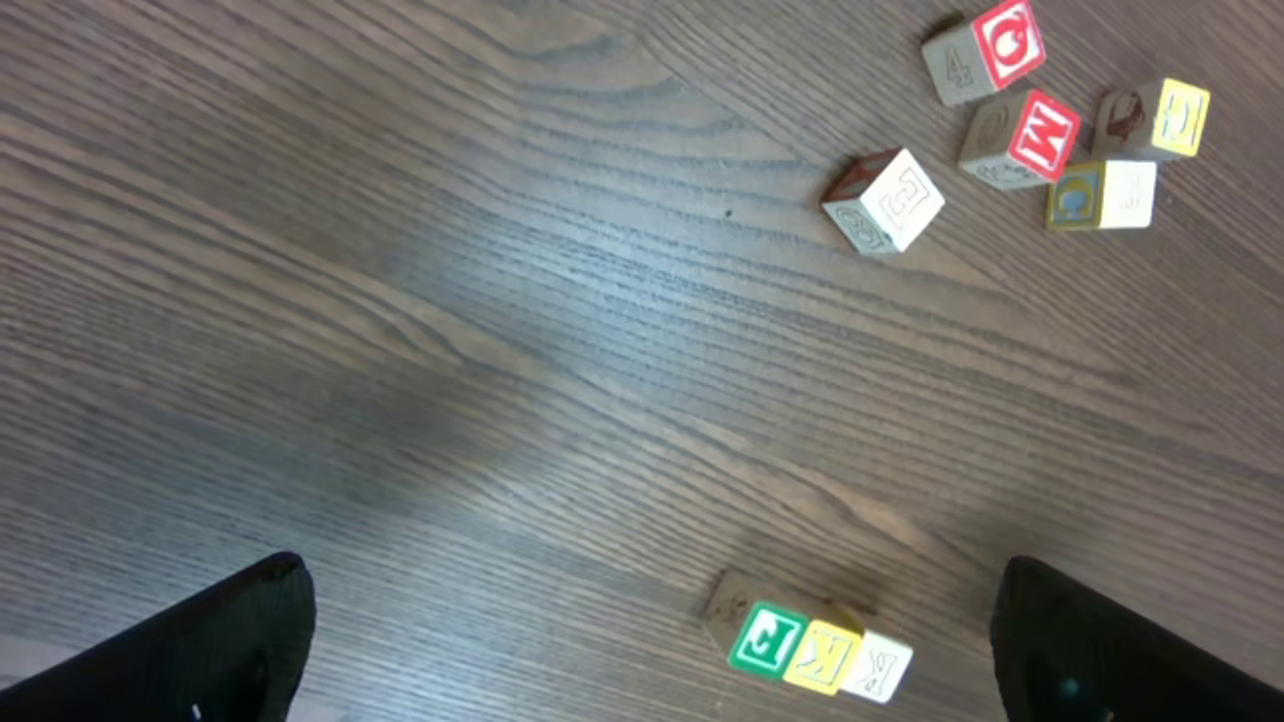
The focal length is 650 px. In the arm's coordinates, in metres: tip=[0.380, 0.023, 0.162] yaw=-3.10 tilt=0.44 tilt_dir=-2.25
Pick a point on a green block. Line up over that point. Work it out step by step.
Green block: at (773, 628)
Where the gripper would land: (511, 393)
Offset right in the image ≈ 0.103 m
Offset up in the image ≈ -0.098 m
Image right, in the arm's axes = (cos(yaw), sin(yaw)) = (cos(-3.10), sin(-3.10)) = (-0.999, -0.042)
Image up, in the arm's axes = (-sin(yaw), cos(yaw)) = (0.042, -0.999)
Move = offset right · image right + offset up · image up = 0.103 · (-0.999, -0.042) + (-0.098) · (0.042, -0.999) = (-0.107, 0.094) m
New position = tip + move = (0.380, 0.023) + (-0.107, 0.094) = (0.273, 0.117) m
Distance to move = √((-0.107)² + 0.094²) = 0.142 m
Lined up to begin with (within 0.02 m)? 0.142 ≥ 0.02, so no
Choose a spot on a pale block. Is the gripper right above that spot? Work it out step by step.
Pale block: at (885, 201)
Where the gripper would land: (511, 393)
Offset right in the image ≈ 0.143 m
Offset up in the image ≈ 0.077 m
Image right, in the arm's axes = (cos(yaw), sin(yaw)) = (cos(-3.10), sin(-3.10)) = (-0.999, -0.042)
Image up, in the arm's axes = (-sin(yaw), cos(yaw)) = (0.042, -0.999)
Move = offset right · image right + offset up · image up = 0.143 · (-0.999, -0.042) + 0.077 · (0.042, -0.999) = (-0.140, -0.083) m
New position = tip + move = (0.380, 0.023) + (-0.140, -0.083) = (0.240, -0.060) m
Distance to move = √((-0.140)² + (-0.083)²) = 0.163 m
Lined up (within 0.02 m)? 0.163 ≥ 0.02, so no
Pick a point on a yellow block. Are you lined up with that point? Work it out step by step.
Yellow block: at (823, 660)
Where the gripper would land: (511, 393)
Offset right in the image ≈ 0.128 m
Offset up in the image ≈ -0.117 m
Image right, in the arm's axes = (cos(yaw), sin(yaw)) = (cos(-3.10), sin(-3.10)) = (-0.999, -0.042)
Image up, in the arm's axes = (-sin(yaw), cos(yaw)) = (0.042, -0.999)
Move = offset right · image right + offset up · image up = 0.128 · (-0.999, -0.042) + (-0.117) · (0.042, -0.999) = (-0.133, 0.112) m
New position = tip + move = (0.380, 0.023) + (-0.133, 0.112) = (0.247, 0.135) m
Distance to move = √((-0.133)² + 0.112²) = 0.174 m
Lined up (within 0.02 m)? 0.174 ≥ 0.02, so no
